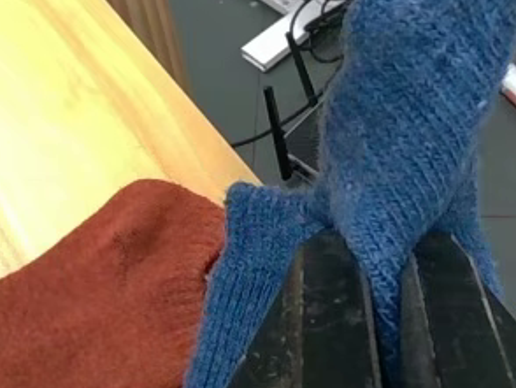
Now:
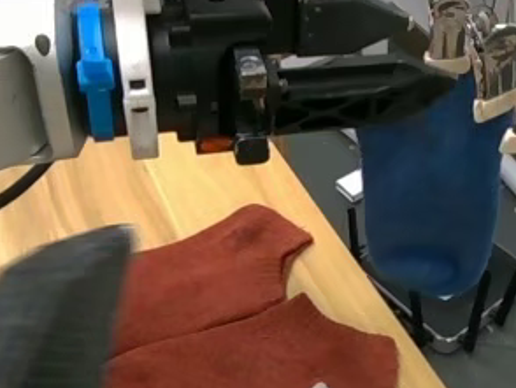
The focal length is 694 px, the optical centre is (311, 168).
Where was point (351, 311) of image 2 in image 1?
hidden
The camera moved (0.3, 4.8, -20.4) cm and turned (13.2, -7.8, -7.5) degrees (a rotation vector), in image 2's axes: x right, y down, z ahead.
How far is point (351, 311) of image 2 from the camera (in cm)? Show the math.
Match in image 1: hidden, so can't triangulate
Estimated depth ≈ 47.2 cm
